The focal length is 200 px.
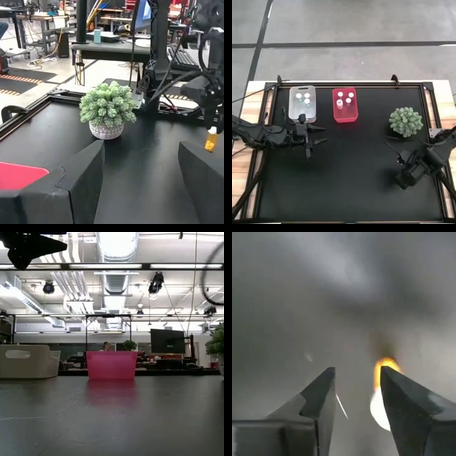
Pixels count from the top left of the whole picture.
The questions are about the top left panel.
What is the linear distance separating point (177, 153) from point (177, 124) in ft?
0.489

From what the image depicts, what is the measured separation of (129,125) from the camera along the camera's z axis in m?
0.645

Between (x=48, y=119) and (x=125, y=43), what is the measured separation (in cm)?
62.5

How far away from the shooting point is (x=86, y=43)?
104.8 centimetres

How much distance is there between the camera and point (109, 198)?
1.321ft

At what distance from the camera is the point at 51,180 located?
0.064 meters

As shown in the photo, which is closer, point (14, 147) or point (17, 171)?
point (17, 171)

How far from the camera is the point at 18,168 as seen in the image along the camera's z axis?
37.4 centimetres

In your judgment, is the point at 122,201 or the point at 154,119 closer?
the point at 122,201

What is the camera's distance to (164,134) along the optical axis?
0.605 metres

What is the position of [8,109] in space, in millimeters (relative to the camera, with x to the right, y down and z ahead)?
(-327, -9, 657)

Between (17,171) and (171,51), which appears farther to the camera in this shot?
(171,51)

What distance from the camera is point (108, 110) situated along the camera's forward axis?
51.0 centimetres

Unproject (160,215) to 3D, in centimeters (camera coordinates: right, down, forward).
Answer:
(9.1, 19.4, 37.0)

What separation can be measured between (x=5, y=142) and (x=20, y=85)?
273.2 cm

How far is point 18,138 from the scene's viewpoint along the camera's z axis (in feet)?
1.875

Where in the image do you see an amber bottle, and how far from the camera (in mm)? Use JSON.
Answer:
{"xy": [209, 142], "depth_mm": 504}

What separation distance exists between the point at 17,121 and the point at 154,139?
0.419m
